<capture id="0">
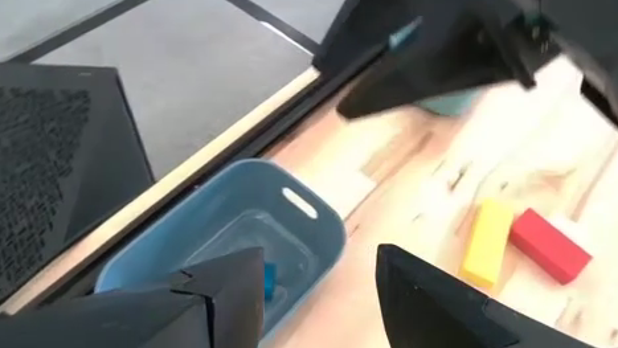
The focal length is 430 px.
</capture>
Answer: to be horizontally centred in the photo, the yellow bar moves left.
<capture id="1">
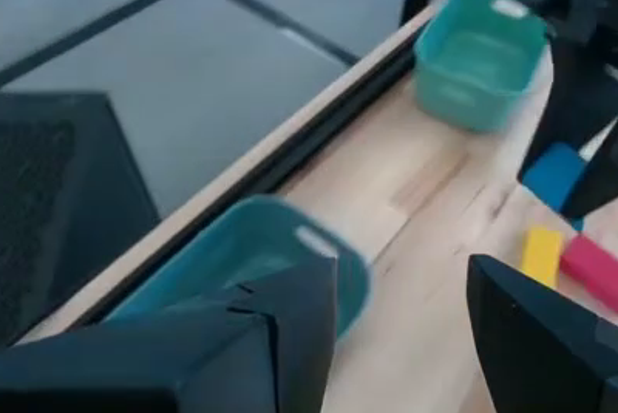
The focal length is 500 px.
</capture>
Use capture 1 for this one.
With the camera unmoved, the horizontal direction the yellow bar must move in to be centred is left.
